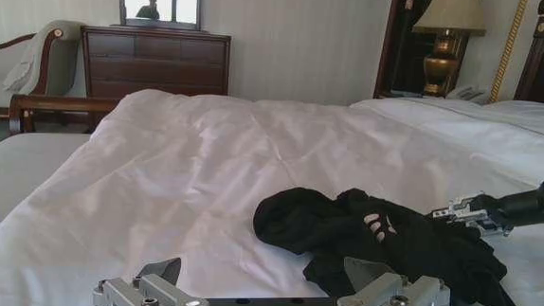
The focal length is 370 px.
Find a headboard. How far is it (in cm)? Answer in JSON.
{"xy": [530, 89], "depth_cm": 202.9}
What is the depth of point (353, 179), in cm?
80.0
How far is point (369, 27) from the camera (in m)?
3.593
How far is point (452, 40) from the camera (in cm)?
242.4
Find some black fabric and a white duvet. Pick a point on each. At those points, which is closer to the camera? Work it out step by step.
Black fabric: at (299, 220), depth ≈ 52.9 cm
White duvet: at (170, 179), depth ≈ 73.4 cm
Depths: 52.9 < 73.4
Answer: black fabric
